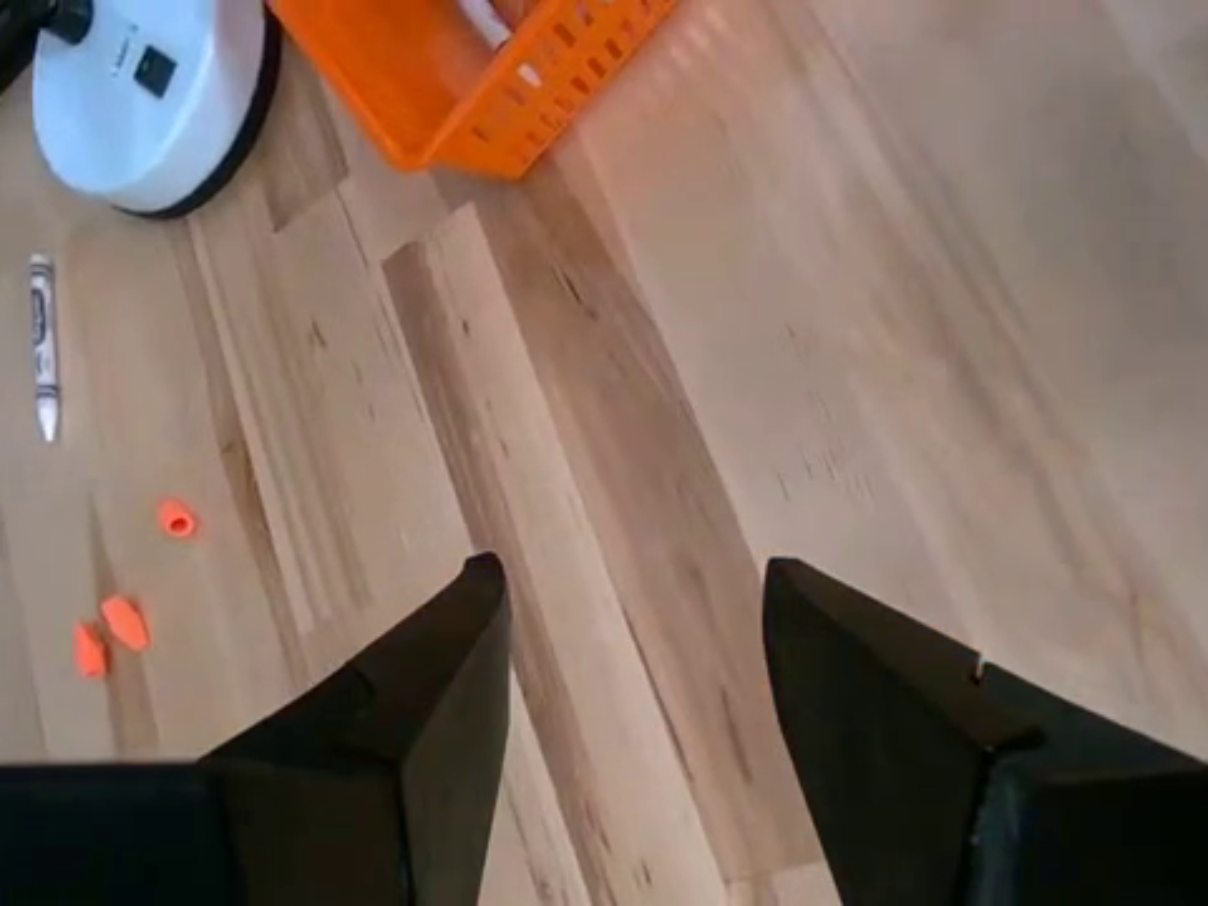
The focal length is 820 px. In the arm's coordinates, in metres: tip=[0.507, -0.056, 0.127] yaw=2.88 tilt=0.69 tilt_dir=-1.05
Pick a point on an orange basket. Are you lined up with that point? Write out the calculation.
Orange basket: at (519, 86)
Spot straight below the gripper: (848, 567)
Gap right in the picture ≈ -0.075 m
Gap up in the picture ≈ 0.133 m
Picture right, in the arm's axes = (cos(yaw), sin(yaw)) = (cos(2.88), sin(2.88)) = (-0.966, 0.259)
Picture up, in the arm's axes = (-sin(yaw), cos(yaw)) = (-0.259, -0.966)
Move = gap right × picture right + gap up × picture up = -0.075 × (-0.966, 0.259) + 0.133 × (-0.259, -0.966) = (0.038, -0.148) m
New position = tip + move = (0.507, -0.056) + (0.038, -0.148) = (0.545, -0.204) m
Distance to move = √(0.038² + (-0.148)²) = 0.153 m
Lined up (within 0.02 m)? 0.153 ≥ 0.02, so no
